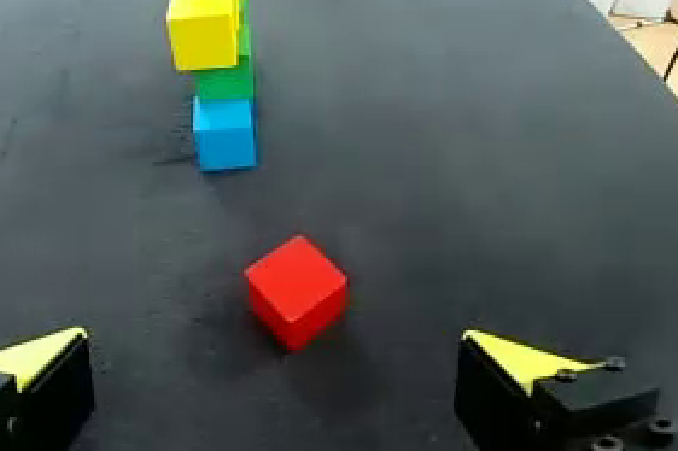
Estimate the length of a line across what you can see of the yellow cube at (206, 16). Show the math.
Real size ≈ 3.2 cm
Edges: (167, 16), (237, 16)
Size in the image = 237 − 167 = 70 px
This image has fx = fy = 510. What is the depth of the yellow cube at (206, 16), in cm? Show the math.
Depth = focal length × real size ÷ size in the image = 510 × 3.2 ÷ 70 = 23.3 cm
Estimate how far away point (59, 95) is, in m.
0.33
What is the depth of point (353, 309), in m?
0.22
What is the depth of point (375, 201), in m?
0.26
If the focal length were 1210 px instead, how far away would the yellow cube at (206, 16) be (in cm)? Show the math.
Depth = focal length × real size ÷ size in the image = 1210 × 3.2 ÷ 70 = 55.3 cm
